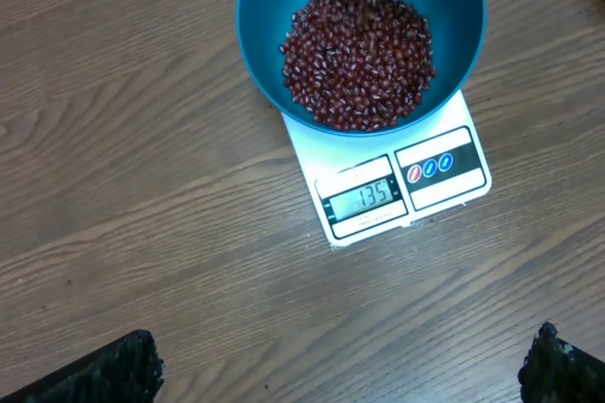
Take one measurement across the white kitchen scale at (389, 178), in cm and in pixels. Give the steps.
True size ≈ 15.2 cm
Edge pixels: (307, 183), (474, 127)
Apparent size = √((474 − 307)² + (183 − 127)²) = 176 px
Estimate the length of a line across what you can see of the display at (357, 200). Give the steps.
True size ≈ 5.1 cm
Edge pixels: (333, 209), (388, 189)
Apparent size = √((388 − 333)² + (209 − 189)²) = 59 px
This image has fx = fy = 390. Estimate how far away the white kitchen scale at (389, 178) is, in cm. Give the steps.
Depth = focal length × true size / apparent size = 390 × 15.2 / 176 = 33.7 cm
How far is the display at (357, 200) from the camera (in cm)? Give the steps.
Depth = focal length × true size / apparent size = 390 × 5.1 / 59 = 33.7 cm
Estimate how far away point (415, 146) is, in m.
0.34
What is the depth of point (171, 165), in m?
0.36
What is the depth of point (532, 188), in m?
0.35
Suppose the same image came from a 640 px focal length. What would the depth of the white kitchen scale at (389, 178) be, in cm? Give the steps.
Depth = focal length × true size / apparent size = 640 × 15.2 / 176 = 55.3 cm
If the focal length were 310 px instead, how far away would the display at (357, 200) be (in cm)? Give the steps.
Depth = focal length × true size / apparent size = 310 × 5.1 / 59 = 26.8 cm
